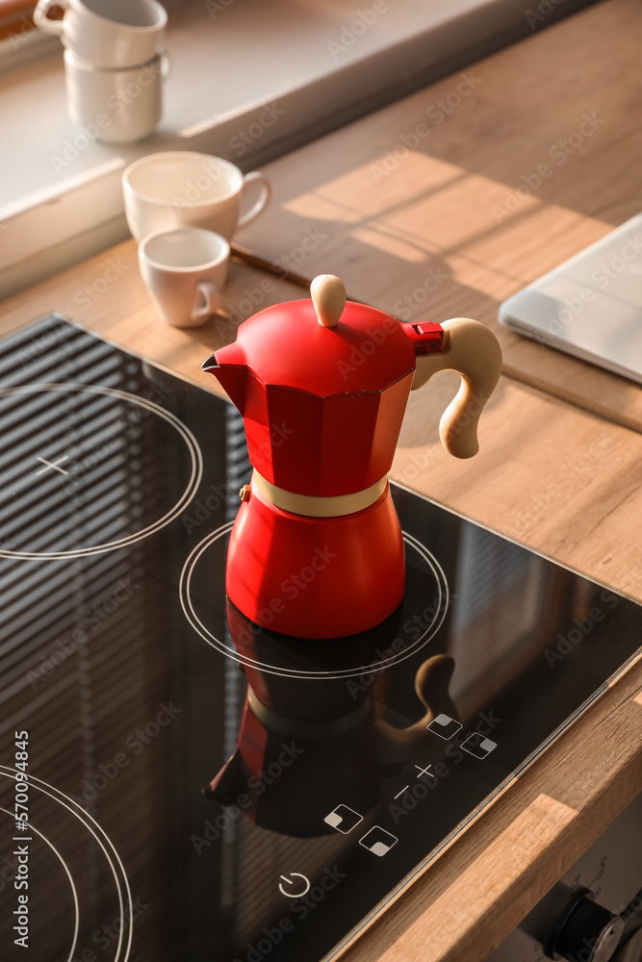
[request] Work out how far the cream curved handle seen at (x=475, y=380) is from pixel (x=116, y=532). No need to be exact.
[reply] 26 cm
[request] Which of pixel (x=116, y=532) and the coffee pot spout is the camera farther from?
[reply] pixel (x=116, y=532)
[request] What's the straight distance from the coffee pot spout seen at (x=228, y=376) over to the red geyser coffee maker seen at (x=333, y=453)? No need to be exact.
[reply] 7 cm
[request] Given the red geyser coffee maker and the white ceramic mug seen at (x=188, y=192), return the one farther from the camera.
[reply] the white ceramic mug
